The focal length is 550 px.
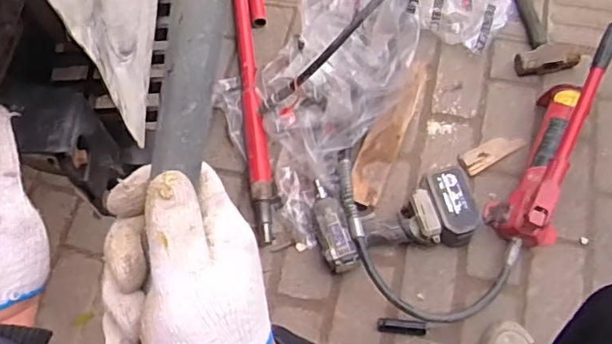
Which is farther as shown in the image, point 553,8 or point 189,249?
point 553,8

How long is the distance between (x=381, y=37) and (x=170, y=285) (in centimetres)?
77.7

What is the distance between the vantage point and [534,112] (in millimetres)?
1020

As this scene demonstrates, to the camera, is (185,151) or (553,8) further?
(553,8)

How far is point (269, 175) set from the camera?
1.003 metres

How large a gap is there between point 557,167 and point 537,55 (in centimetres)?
29.8

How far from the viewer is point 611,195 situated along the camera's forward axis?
958 mm

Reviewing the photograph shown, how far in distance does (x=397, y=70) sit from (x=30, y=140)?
0.696m

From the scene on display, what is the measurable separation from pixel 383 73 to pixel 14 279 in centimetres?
73.4

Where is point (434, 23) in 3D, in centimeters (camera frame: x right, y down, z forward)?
(25.1, -29.0, 107.9)

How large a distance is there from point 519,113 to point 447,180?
0.254m

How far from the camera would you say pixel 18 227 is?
34.0 cm

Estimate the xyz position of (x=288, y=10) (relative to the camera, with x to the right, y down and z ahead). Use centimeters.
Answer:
(-3.7, -34.1, 115.8)

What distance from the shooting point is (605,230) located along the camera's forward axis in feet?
3.188

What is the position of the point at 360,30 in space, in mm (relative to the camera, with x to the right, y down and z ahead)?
(99, -257, 1004)

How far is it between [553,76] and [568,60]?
0.128 feet

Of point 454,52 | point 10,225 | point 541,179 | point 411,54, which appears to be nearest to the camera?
point 10,225

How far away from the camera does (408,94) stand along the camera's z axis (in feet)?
3.295

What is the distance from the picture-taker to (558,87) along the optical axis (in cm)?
96.8

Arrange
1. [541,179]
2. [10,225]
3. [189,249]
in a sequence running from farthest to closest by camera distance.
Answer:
[541,179]
[10,225]
[189,249]

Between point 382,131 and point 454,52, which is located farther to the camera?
point 454,52

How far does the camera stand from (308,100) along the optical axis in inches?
41.34

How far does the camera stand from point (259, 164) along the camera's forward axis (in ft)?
3.296
